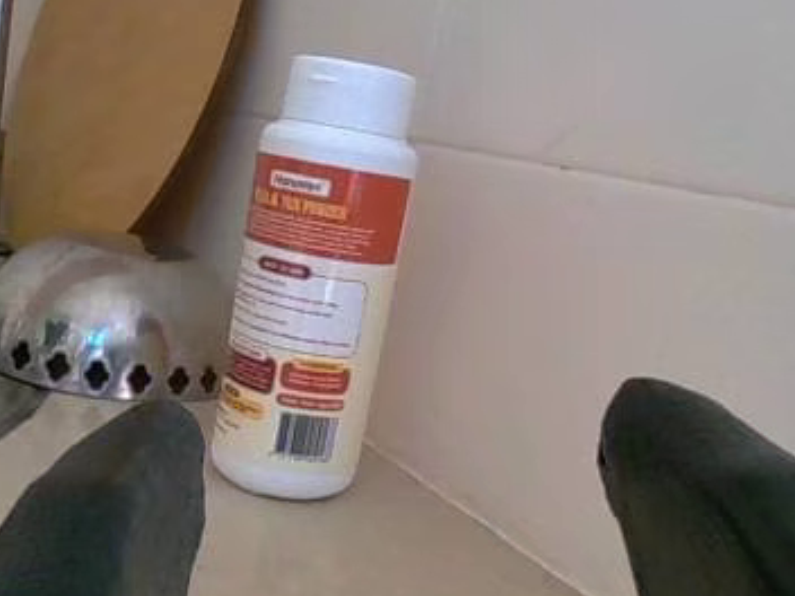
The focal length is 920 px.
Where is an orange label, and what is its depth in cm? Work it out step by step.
Position in the image: (306, 283)
Edge pixels: (283, 461), (334, 168)
Size in the image = sqrt((334 - 283)^2 + (461 - 168)^2) = 297 px
Actual size: about 9.3 cm
Depth = focal length * actual size / size in the image = 920 * 9.3 / 297 = 28.8 cm
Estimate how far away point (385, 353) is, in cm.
35.6
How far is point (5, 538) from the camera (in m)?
0.070
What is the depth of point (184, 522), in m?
0.094
